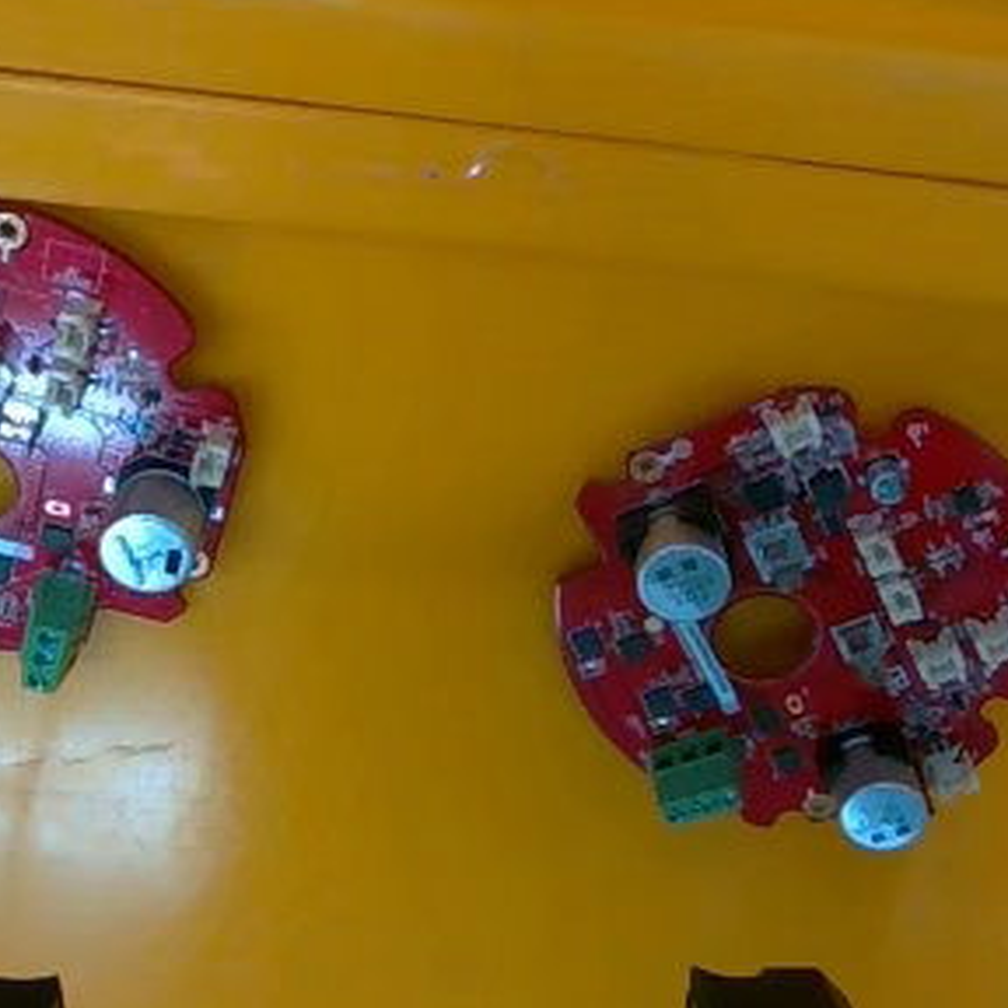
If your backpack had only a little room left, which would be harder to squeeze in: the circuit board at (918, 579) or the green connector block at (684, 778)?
the circuit board

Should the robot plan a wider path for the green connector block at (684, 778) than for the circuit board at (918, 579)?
no

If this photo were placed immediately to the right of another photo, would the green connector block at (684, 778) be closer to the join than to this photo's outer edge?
no

